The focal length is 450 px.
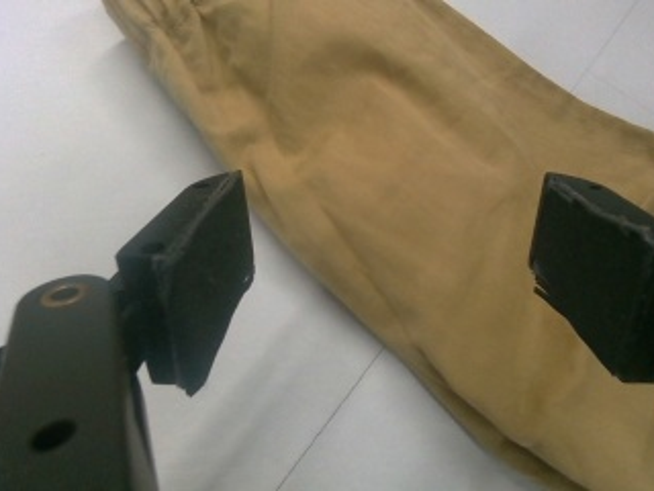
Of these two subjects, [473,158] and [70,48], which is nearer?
[473,158]

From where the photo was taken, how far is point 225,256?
3.88 inches

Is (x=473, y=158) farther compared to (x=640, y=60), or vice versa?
(x=640, y=60)

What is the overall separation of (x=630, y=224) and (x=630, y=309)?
16 mm

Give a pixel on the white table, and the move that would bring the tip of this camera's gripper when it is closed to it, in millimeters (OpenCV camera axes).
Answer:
(21,154), offset (-130, -30, 72)

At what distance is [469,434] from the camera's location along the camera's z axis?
0.15m

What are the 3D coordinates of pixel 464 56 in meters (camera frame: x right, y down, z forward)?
(0.071, -0.097, 0.223)

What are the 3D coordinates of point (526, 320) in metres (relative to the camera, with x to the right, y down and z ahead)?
(0.073, 0.027, 0.157)

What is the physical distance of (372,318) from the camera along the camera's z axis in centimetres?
15.5

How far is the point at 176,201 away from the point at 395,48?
0.12 meters

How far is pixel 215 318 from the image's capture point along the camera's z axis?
0.309ft

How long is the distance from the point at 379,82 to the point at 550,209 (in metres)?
0.10

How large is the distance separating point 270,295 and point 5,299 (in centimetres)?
8.5

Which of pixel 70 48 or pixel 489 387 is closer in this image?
pixel 489 387

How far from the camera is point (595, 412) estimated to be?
15.0cm

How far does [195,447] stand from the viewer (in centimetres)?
13.8

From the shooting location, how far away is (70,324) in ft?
0.23

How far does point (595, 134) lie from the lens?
222 mm
